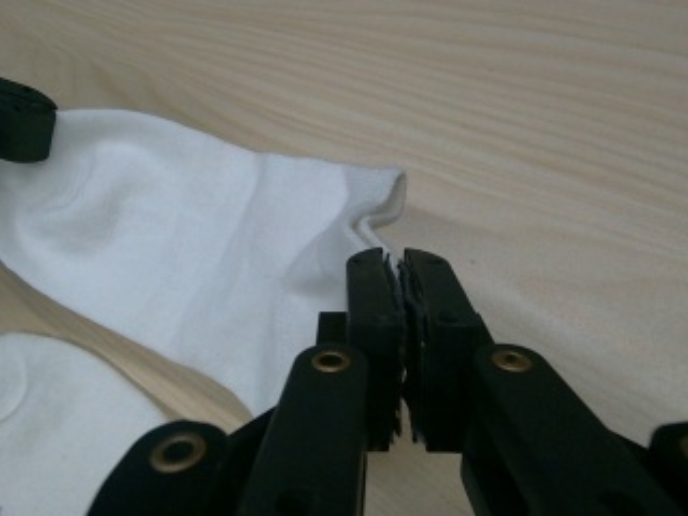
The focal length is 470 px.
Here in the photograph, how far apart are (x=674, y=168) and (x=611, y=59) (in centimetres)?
6.1

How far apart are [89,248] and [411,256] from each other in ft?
0.461

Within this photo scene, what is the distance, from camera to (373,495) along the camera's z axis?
0.140m

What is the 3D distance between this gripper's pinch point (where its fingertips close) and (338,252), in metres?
0.038

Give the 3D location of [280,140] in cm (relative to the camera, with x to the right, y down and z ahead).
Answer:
(-2.9, -5.4, 21.6)

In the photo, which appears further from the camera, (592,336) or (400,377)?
(592,336)

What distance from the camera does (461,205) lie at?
0.180 meters

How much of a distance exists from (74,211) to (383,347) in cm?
15.8

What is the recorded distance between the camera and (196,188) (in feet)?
0.602

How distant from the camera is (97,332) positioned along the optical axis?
0.619 feet

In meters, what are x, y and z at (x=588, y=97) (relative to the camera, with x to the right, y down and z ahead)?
(0.101, -0.066, 0.191)

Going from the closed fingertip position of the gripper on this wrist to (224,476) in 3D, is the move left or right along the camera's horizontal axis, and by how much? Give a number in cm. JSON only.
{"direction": "left", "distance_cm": 2.5}

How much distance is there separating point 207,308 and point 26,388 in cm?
8.2

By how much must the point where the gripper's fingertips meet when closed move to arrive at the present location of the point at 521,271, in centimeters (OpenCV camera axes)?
(5.2, -0.2, 5.1)

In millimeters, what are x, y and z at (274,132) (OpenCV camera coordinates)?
(-33, -59, 219)

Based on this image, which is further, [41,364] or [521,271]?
[41,364]

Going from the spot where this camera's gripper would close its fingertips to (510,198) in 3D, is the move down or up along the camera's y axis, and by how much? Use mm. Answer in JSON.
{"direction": "up", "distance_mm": 29}

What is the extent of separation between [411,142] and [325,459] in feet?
0.546

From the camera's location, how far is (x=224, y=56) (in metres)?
0.253

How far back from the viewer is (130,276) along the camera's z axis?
0.181m

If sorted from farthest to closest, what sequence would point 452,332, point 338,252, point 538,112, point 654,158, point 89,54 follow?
point 89,54 → point 538,112 → point 654,158 → point 338,252 → point 452,332

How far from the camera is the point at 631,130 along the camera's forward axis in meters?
0.180

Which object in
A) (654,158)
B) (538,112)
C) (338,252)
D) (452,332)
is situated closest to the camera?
(452,332)

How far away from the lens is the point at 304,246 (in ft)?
0.527

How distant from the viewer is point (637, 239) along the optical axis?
0.159 meters
